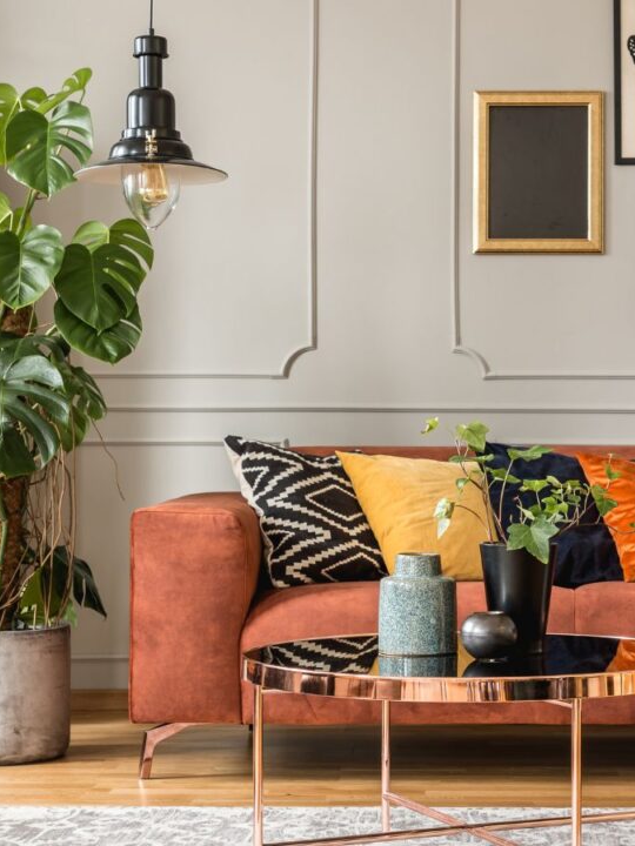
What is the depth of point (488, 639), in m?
2.041
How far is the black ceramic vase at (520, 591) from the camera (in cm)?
218.6
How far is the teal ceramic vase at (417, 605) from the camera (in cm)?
211.1
